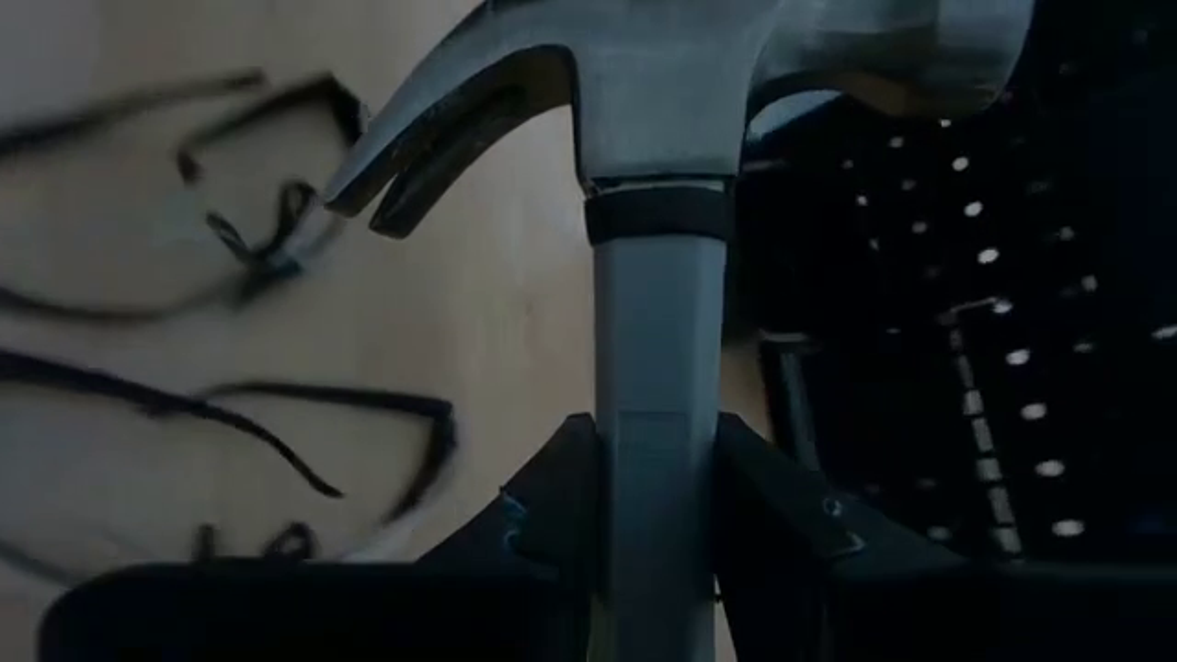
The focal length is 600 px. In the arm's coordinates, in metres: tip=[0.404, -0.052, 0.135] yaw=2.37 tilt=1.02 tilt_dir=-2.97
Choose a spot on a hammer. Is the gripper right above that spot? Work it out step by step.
Hammer: pixel (668, 70)
Where the gripper would land: (337, 506)
Offset right in the picture ~ -0.030 m (measured parallel to the ground, though from here the point appears right of the landing spot)
Offset up in the picture ~ 0.044 m
Picture right, in the arm's axes = (cos(yaw), sin(yaw)) = (cos(2.37), sin(2.37)) = (-0.717, 0.697)
Picture up, in the arm's axes = (-sin(yaw), cos(yaw)) = (-0.697, -0.717)
Move = offset right * picture right + offset up * picture up = -0.030 * (-0.717, 0.697) + 0.044 * (-0.697, -0.717) = (-0.009, -0.052) m
New position = tip + move = (0.404, -0.052) + (-0.009, -0.052) = (0.395, -0.104) m
Length of the move = sqrt((-0.009)**2 + (-0.052)**2) = 0.053 m
Lined up (within 0.02 m)? 0.053 >= 0.02, so no
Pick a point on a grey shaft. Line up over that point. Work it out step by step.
Grey shaft: pixel (659, 273)
Where the gripper would land: (337, 506)
Offset right in the picture ~ -0.022 m (measured parallel to the ground, though from here the point appears right of the landing spot)
Offset up in the picture ~ 0.017 m
Picture right, in the arm's axes = (cos(yaw), sin(yaw)) = (cos(2.37), sin(2.37)) = (-0.717, 0.697)
Picture up, in the arm's axes = (-sin(yaw), cos(yaw)) = (-0.697, -0.717)
Move = offset right * picture right + offset up * picture up = -0.022 * (-0.717, 0.697) + 0.017 * (-0.697, -0.717) = (0.004, -0.028) m
New position = tip + move = (0.404, -0.052) + (0.004, -0.028) = (0.408, -0.080) m
Length of the move = sqrt(0.004**2 + (-0.028)**2) = 0.028 m
Lined up before the move (within 0.02 m)? 0.028 >= 0.02, so no
